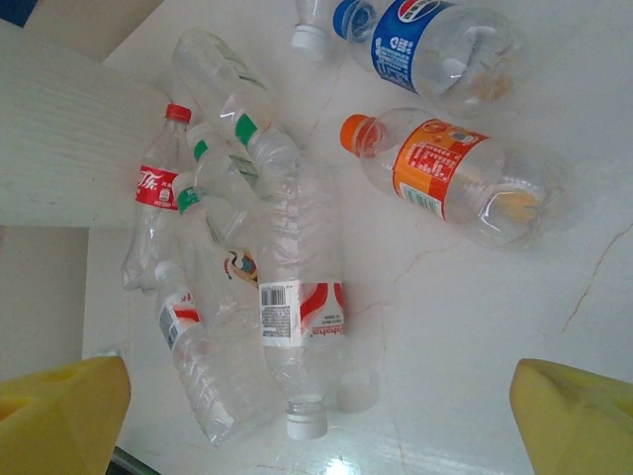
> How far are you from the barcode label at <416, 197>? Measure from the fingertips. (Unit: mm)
171 millimetres
